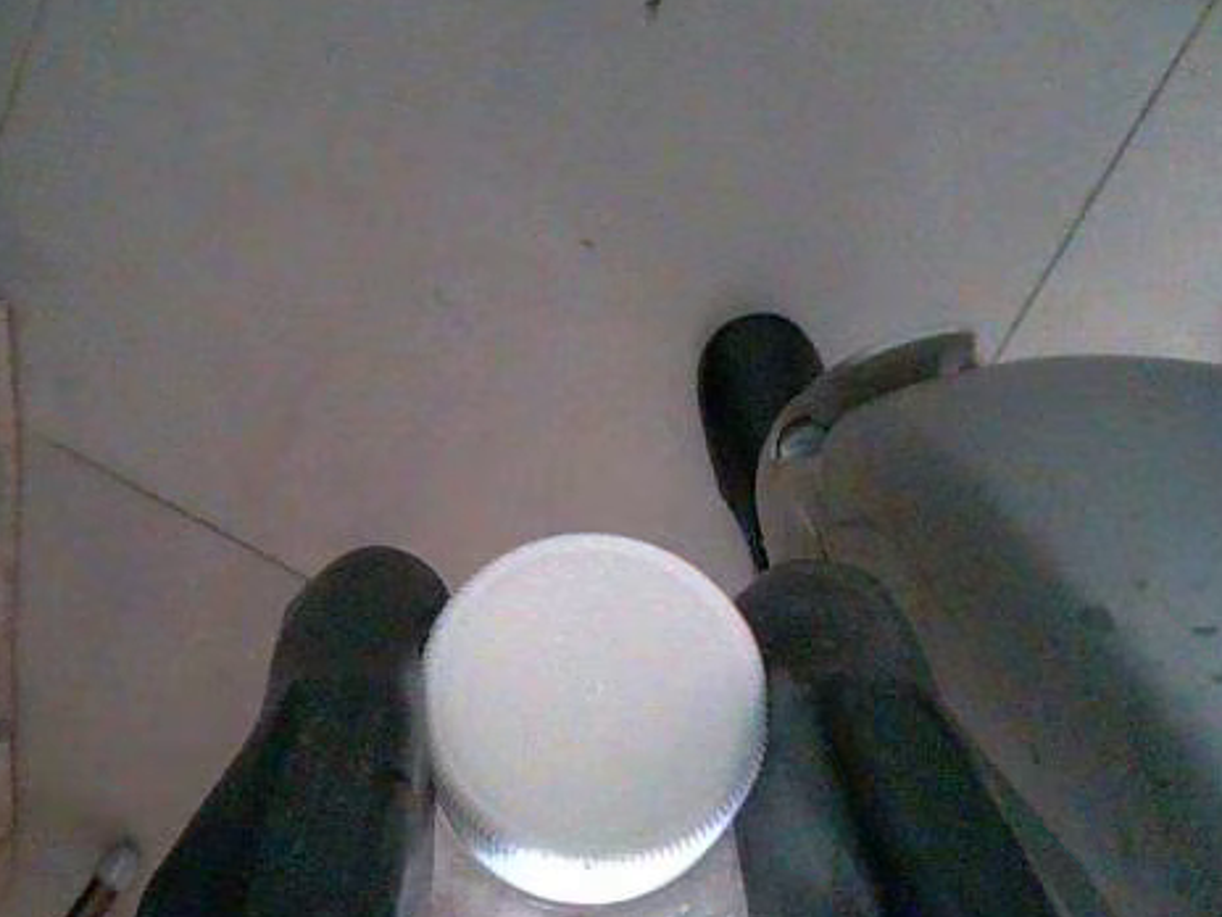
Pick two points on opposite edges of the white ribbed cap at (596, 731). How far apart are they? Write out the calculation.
Physical size ≈ 3.0 cm
Edges: (585, 537), (607, 903)
Size in the image = sqrt((607 - 585)^2 + (903 - 537)^2) = 367 px
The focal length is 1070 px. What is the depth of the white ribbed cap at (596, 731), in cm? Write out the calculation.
Depth = focal length * physical size / size in the image = 1070 * 3.0 / 367 = 8.7 cm
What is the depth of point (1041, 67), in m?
0.56
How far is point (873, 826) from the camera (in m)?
0.07
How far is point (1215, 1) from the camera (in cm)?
54.4
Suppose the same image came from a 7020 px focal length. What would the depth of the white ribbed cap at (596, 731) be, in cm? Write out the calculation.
Depth = focal length * physical size / size in the image = 7020 * 3.0 / 367 = 57.4 cm
